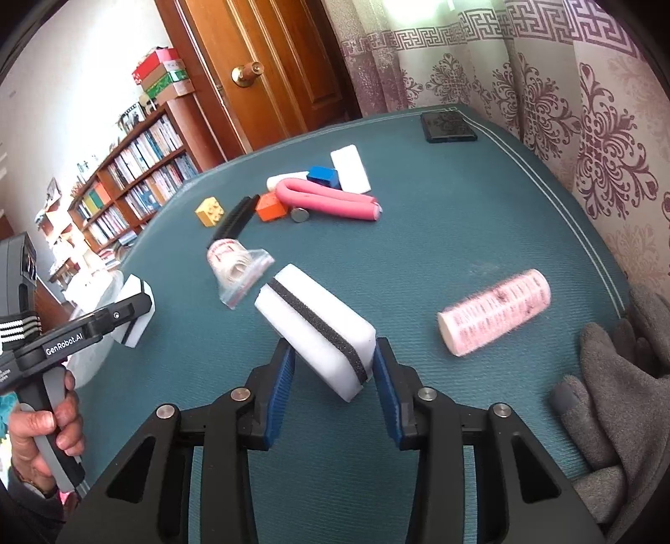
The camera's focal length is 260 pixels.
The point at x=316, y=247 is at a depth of 230 mm.
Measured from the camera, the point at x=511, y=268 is 149 mm away.
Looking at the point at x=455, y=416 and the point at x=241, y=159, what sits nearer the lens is the point at x=455, y=416.
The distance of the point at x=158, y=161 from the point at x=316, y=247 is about 1424 mm.
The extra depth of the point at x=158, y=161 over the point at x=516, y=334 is 963 mm.
